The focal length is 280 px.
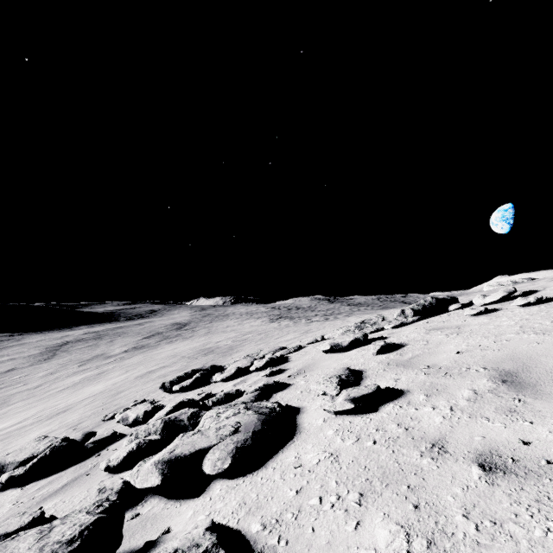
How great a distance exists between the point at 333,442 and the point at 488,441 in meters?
1.29

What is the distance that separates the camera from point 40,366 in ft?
101

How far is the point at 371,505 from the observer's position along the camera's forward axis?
1784 mm

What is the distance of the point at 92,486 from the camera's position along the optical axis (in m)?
3.78

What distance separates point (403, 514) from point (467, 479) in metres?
0.48

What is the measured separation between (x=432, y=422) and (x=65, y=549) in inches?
114

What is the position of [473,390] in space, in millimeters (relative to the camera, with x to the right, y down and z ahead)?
(2012, 1158, 2818)

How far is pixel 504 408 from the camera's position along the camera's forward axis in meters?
2.34

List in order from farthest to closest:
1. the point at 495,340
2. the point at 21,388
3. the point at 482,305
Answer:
the point at 21,388
the point at 482,305
the point at 495,340

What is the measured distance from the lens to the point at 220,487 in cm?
261

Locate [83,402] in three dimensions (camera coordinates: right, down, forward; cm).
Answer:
(-940, 612, 1346)

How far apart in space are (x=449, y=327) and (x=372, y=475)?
15.5 ft

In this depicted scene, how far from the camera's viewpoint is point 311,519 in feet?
6.00

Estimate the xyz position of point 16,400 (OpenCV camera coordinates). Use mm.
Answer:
(-17960, 8576, 19125)

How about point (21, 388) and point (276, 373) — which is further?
point (21, 388)

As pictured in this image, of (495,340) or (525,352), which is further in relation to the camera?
(495,340)

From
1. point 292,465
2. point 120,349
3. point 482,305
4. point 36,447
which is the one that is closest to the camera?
point 292,465

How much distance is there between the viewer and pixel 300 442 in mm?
2945

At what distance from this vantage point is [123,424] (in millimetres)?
6363

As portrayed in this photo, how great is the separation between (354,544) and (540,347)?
10.7ft

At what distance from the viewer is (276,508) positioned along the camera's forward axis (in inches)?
80.8

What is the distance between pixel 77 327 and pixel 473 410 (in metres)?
90.3

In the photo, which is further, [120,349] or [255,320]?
[255,320]
